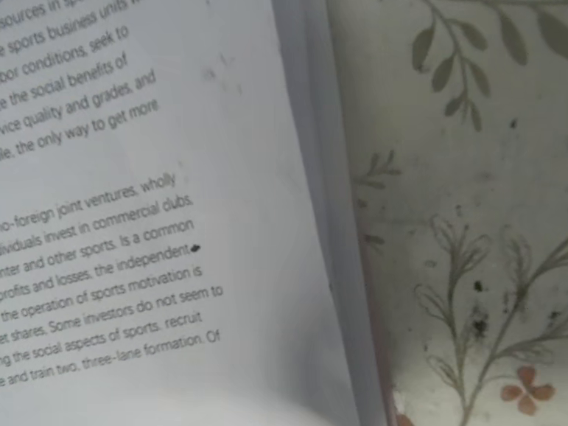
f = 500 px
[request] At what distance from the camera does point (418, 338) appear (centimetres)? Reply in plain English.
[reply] The distance from the camera to point (418, 338) is 12.3 cm.
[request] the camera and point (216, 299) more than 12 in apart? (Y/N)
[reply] N
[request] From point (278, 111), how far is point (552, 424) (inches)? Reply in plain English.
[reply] The 3D distance between point (278, 111) and point (552, 424) comes to 4.0 in.
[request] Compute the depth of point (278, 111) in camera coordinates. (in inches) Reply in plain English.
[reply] Looking through the camera, point (278, 111) is about 5.0 in away.
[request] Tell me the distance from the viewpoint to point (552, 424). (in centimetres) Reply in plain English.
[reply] Point (552, 424) lies at roughly 11.8 cm from the camera.
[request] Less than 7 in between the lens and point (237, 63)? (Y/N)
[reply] Y
